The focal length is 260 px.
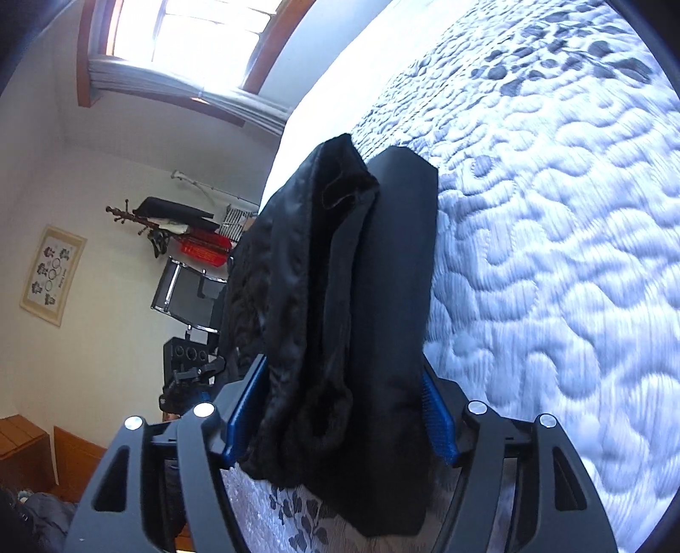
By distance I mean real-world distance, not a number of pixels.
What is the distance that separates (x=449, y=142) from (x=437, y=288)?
0.129 meters

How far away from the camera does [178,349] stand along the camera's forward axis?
350 millimetres

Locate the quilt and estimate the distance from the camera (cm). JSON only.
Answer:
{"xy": [553, 255], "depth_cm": 8.6}

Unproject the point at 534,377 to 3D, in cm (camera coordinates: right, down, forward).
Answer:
(7.8, 3.5, 7.9)

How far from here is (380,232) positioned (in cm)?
11.4

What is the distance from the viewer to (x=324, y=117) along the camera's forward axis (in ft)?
2.164

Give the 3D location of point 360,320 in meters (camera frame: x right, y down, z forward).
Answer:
(0.008, 0.013, 0.107)

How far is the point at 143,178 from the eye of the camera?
6.402 ft

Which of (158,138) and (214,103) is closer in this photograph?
(214,103)

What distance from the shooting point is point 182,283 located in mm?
1668

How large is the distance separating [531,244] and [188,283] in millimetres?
2068

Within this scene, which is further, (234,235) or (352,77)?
(234,235)

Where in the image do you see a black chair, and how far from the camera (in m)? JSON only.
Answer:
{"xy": [191, 298], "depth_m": 1.769}

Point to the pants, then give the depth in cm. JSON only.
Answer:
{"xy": [366, 264], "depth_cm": 11.2}

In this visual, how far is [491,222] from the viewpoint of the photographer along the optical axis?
124 mm

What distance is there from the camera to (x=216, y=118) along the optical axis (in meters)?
1.698

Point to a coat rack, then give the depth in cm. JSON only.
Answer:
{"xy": [134, 217], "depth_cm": 167.1}

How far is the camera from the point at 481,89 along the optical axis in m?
0.151

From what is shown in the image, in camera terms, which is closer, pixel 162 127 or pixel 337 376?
pixel 337 376

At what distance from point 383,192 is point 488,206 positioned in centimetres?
6.5

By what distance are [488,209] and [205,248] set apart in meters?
2.331
